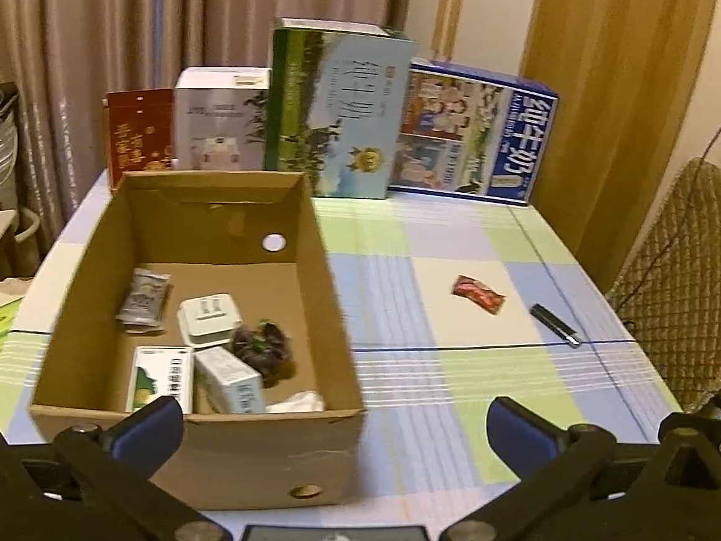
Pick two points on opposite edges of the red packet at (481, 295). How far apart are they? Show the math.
Real size ≈ 7.2 cm
Edge pixels: (454, 281), (502, 306)
Size in pixels = √((502 - 454)² + (306 - 281)²) = 54 px
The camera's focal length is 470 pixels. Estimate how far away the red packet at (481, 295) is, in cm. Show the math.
Depth = focal length · real size / size in pixels = 470 · 7.2 / 54 = 62.7 cm
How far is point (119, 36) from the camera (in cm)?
128.0
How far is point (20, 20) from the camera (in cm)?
111.5
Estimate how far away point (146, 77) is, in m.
1.39
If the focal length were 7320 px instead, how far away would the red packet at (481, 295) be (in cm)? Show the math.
Depth = focal length · real size / size in pixels = 7320 · 7.2 / 54 = 976.0 cm
